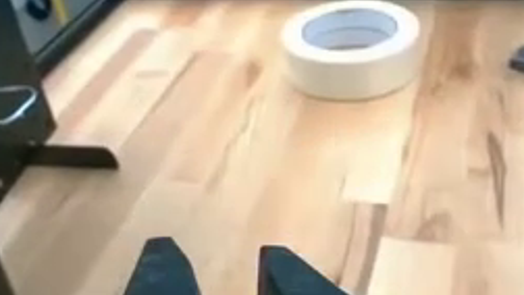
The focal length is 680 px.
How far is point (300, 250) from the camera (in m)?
0.43
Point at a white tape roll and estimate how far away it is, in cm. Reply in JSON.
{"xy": [360, 34], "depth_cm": 60.1}
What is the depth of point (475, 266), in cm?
39.5
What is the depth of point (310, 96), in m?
0.57
